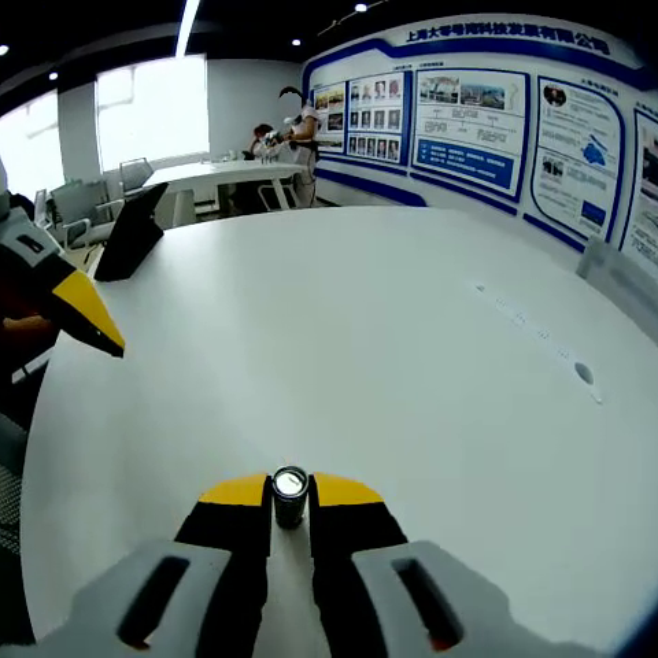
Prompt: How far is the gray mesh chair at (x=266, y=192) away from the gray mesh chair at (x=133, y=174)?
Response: approx. 271.1 cm

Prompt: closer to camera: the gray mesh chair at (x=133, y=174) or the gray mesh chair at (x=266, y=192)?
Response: the gray mesh chair at (x=266, y=192)

